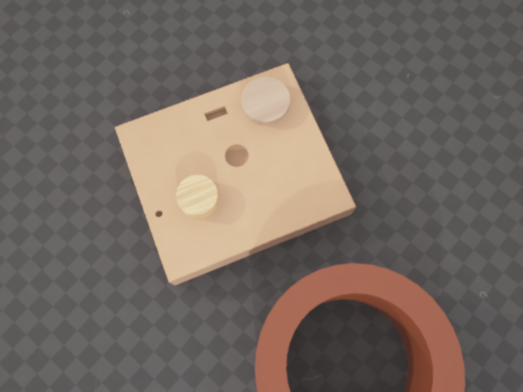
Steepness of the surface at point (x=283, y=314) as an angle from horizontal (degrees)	0 degrees
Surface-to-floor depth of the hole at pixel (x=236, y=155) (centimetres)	0.7 cm
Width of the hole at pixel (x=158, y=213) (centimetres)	0.5 cm
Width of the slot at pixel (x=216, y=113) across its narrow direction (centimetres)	0.6 cm
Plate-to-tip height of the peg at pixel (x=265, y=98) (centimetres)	0.7 cm
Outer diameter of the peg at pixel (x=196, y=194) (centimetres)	2.5 cm
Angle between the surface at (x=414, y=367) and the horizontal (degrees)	90 degrees
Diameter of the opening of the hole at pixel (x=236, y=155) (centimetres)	1.6 cm
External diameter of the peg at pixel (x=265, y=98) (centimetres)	3.2 cm
